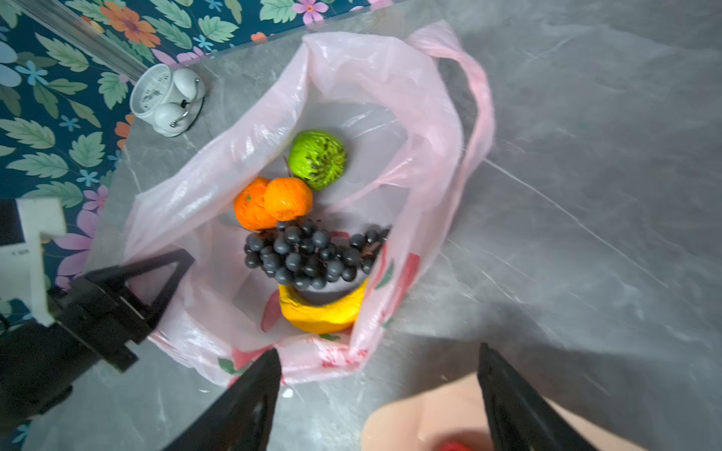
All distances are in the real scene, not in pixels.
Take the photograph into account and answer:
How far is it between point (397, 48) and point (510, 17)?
0.22 meters

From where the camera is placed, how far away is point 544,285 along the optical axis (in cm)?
23.6

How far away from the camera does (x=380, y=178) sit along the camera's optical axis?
1.043 ft

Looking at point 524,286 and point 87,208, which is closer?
point 524,286

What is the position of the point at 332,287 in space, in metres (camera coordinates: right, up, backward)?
(-0.052, -0.078, -0.302)

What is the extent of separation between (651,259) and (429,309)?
0.637 feet

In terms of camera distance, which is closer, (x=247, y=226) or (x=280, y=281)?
(x=280, y=281)

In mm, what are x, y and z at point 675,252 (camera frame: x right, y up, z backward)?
(252, -27, -212)

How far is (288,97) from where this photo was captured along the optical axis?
0.785 ft

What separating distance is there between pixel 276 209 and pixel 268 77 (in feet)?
0.91

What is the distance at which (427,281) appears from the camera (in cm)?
27.0

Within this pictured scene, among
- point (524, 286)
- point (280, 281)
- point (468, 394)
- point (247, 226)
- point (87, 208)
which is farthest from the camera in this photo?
point (87, 208)

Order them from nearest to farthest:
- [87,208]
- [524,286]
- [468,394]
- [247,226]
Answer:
1. [468,394]
2. [524,286]
3. [247,226]
4. [87,208]

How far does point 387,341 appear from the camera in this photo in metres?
0.27

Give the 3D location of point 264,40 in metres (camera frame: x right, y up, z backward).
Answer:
(-0.214, 0.317, -0.481)

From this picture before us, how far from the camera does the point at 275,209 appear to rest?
11.14 inches

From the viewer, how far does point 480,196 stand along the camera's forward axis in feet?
0.90

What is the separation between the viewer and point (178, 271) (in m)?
0.27

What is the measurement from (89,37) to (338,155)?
25.28 inches

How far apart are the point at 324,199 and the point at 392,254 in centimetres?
15.6

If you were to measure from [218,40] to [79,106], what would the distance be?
0.32 m

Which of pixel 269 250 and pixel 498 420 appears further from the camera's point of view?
pixel 269 250

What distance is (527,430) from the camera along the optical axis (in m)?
0.06
